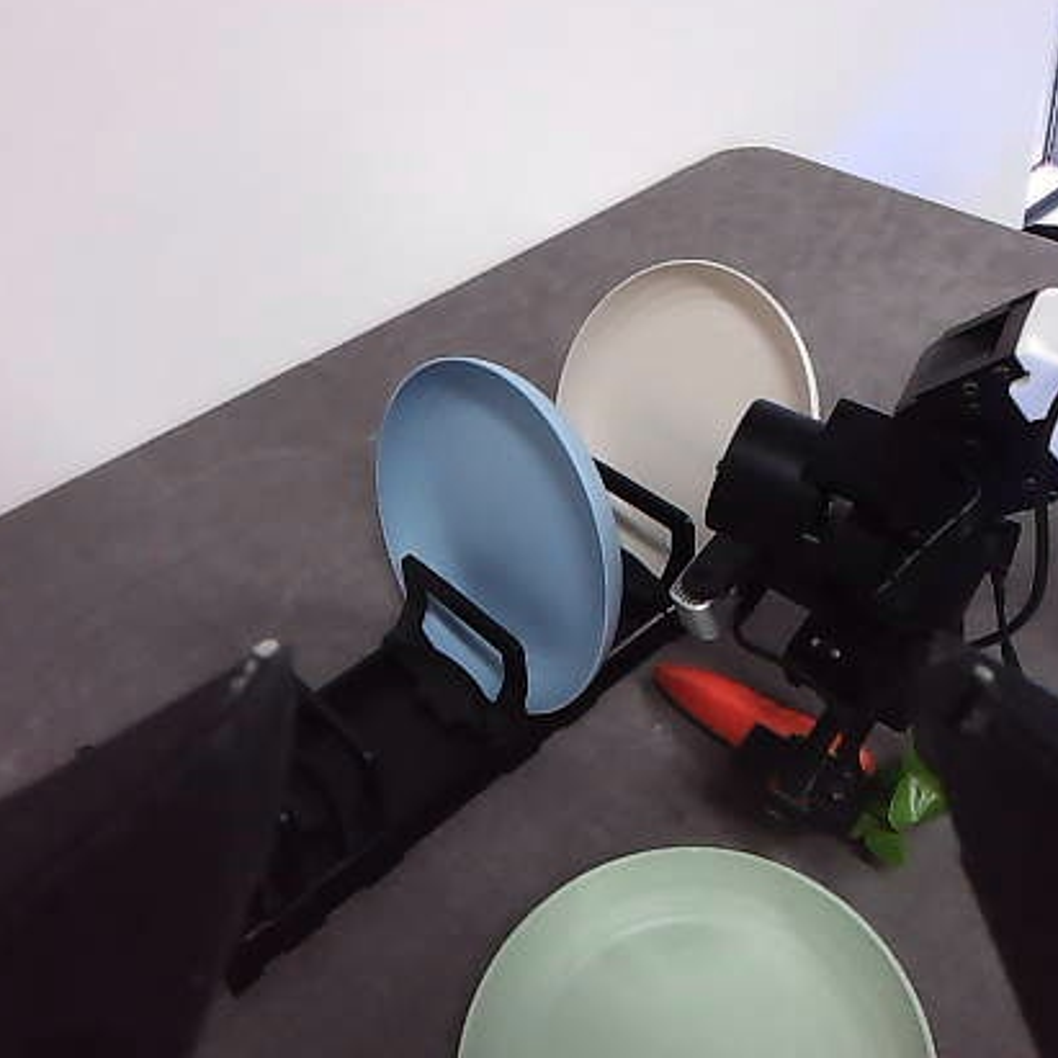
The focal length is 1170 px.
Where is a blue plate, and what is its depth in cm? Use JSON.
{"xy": [490, 485], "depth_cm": 65.9}
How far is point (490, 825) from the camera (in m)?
0.62
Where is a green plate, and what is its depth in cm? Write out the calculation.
Position in the image: (678, 953)
Endpoints: (500, 952), (889, 952)
Apparent size = 889 − 500 = 389 px
Physical size ≈ 17.3 cm
Depth = focal length × physical size / apparent size = 1170 × 17.3 / 389 = 52.0 cm
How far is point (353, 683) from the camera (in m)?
0.69
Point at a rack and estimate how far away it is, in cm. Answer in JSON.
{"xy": [397, 737], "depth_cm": 66.0}
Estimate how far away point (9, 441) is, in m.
0.84
